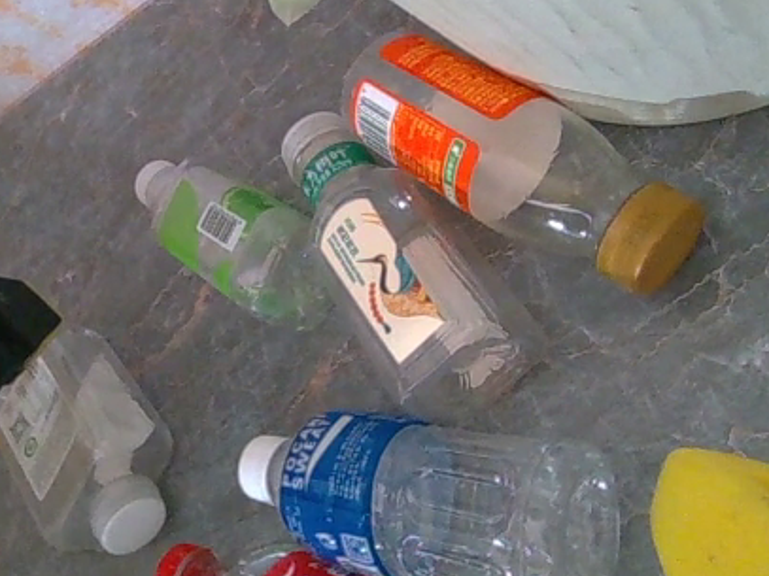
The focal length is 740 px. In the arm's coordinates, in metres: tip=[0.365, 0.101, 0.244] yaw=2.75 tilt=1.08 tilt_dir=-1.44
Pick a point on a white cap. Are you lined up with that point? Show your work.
White cap: pixel (261, 448)
Going straight down, the gripper lands at: (758, 513)
Offset right in the image ≈ -0.183 m
Offset up in the image ≈ 0.030 m
Image right, in the arm's axes = (cos(yaw), sin(yaw)) = (cos(2.75), sin(2.75)) = (-0.924, 0.382)
Image up, in the arm's axes = (-sin(yaw), cos(yaw)) = (-0.382, -0.924)
Move = offset right × image right + offset up × image up = -0.183 × (-0.924, 0.382) + 0.030 × (-0.382, -0.924) = (0.158, -0.098) m
Target = tip + move = (0.365, 0.101) + (0.158, -0.098) = (0.523, 0.003) m
Length of the move = √(0.158² + (-0.098)²) = 0.186 m
Lined up (within 0.02 m)? 0.186 ≥ 0.02, so no
